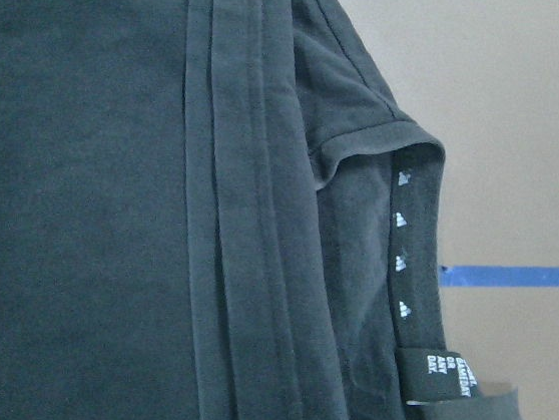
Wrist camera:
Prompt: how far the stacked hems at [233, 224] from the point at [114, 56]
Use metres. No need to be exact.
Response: 0.08

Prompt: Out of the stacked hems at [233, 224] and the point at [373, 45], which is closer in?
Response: stacked hems at [233, 224]

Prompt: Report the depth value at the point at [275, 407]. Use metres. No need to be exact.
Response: 0.17

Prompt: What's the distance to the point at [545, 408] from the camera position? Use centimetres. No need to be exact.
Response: 20

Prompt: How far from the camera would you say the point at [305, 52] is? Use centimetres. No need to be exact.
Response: 22

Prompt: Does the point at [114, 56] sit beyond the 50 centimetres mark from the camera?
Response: no

